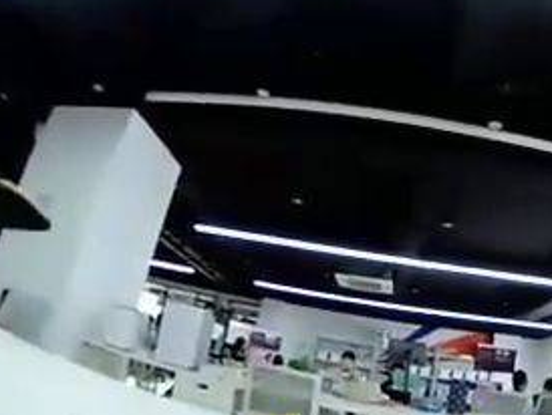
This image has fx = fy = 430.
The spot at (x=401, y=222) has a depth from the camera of 420cm.
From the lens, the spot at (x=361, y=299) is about 479cm away.
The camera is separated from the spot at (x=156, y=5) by 265cm.
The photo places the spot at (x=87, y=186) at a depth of 313cm.
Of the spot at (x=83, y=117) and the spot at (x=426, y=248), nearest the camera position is the spot at (x=83, y=117).
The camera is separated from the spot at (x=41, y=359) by 101cm.
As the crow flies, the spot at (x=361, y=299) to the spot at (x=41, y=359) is 419cm.
